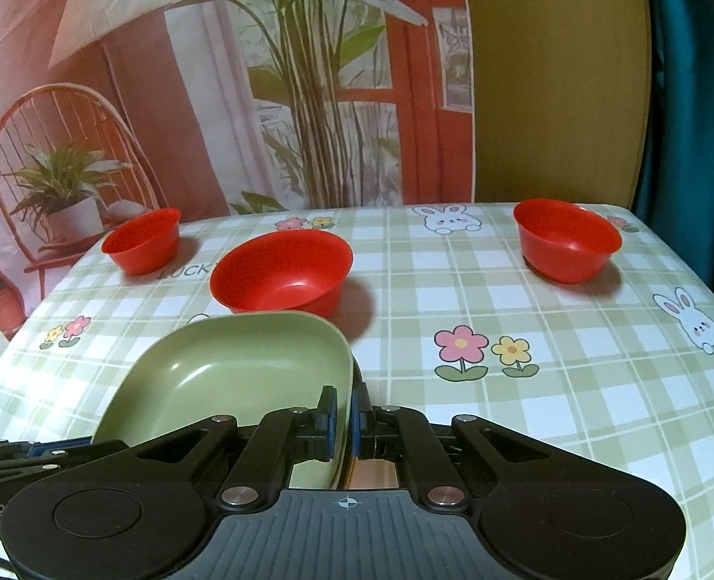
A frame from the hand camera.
Input: Which is nearer to us in this shot, the spot at (x=542, y=136) or the spot at (x=65, y=312)?
Output: The spot at (x=65, y=312), it seems.
Input: Give an estimate of the distance between the spot at (x=161, y=268) and the spot at (x=510, y=81). (in centimeters)
Output: Straight line: 51.3 cm.
Input: Work out how far the spot at (x=161, y=268) is from the camera's viewpoint. (in centimeters)
Output: 38.6 cm from the camera.
Input: what is distance of the spot at (x=383, y=123) to the camera
(in centimeters)
Output: Around 42.6 cm.
Input: Camera-to-spot at (x=510, y=81) range? (in centimeters)
Output: About 37.5 cm from the camera.
Input: What is the true 3D distance from the spot at (x=65, y=312) to the spot at (x=542, y=136)? (in centimeters)
Output: My estimate is 69.4 cm.
Input: Compute the depth of the spot at (x=507, y=234) in camera coordinates. (in centimeters)
Output: 34.8 cm, roughly.
Input: Depth reading at the spot at (x=338, y=56)? (in centimeters)
Output: The depth is 37.2 cm.
